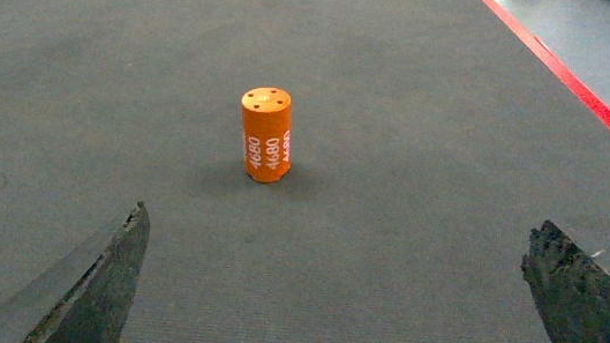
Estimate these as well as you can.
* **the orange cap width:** 0.041 m
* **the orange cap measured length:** 0.089 m
